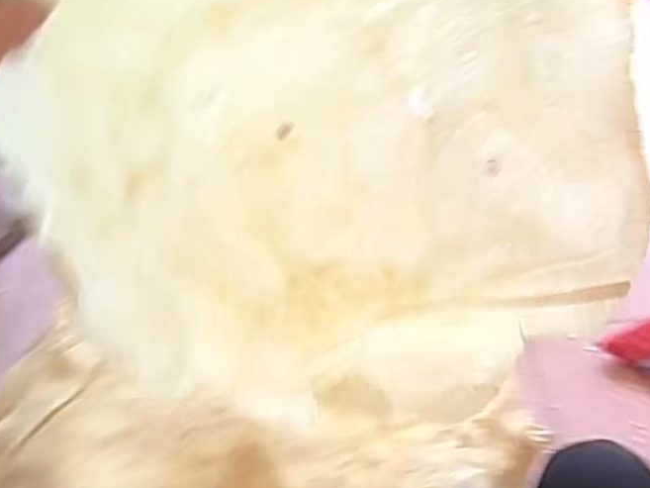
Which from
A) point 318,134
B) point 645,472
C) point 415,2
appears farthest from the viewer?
point 645,472

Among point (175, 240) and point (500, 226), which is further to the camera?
point (175, 240)

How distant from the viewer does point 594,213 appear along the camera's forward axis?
1.201 ft

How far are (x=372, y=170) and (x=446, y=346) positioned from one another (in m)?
0.15

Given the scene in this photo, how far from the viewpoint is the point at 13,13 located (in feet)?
1.03

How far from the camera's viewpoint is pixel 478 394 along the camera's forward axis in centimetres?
46.1

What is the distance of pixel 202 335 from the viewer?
484 millimetres

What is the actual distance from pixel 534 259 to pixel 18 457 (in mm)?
418

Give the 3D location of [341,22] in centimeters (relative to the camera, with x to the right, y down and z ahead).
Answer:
(1.0, -12.0, 33.1)

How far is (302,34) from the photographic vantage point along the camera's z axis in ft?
1.10

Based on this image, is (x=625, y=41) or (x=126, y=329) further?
(x=126, y=329)

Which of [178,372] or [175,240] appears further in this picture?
[178,372]

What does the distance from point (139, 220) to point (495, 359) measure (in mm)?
267

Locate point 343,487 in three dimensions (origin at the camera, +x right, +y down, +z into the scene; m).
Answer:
(0.015, 0.181, 0.482)

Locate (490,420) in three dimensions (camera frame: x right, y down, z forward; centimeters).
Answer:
(13.8, 14.4, 52.0)

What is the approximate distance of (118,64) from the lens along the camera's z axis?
349mm

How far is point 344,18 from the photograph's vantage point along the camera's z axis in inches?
12.97

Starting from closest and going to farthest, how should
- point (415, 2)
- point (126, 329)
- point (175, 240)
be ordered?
point (415, 2), point (175, 240), point (126, 329)

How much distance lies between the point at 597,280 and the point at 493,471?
18.4cm

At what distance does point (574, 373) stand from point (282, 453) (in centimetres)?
73.4

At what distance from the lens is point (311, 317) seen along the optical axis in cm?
45.0

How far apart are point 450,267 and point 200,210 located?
16.7 centimetres

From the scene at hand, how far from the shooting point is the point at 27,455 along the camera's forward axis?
0.51m
